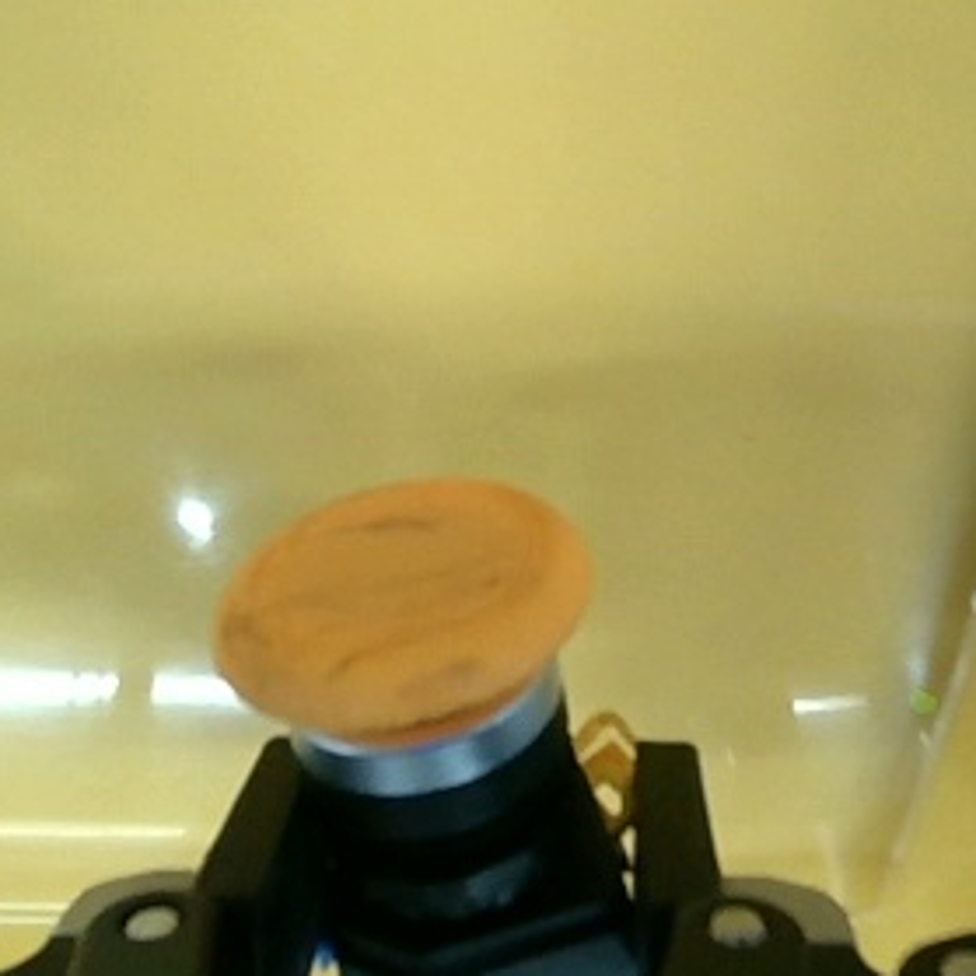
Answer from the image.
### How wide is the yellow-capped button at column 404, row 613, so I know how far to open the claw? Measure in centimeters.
I'd estimate 4.1 cm.

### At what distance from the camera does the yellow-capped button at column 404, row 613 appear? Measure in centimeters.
Close to 14.5 cm.

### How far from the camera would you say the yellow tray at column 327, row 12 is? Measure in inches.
Around 6.1 in.

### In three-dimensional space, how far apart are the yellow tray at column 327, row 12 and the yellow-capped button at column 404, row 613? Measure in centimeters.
Approximately 6.8 cm.

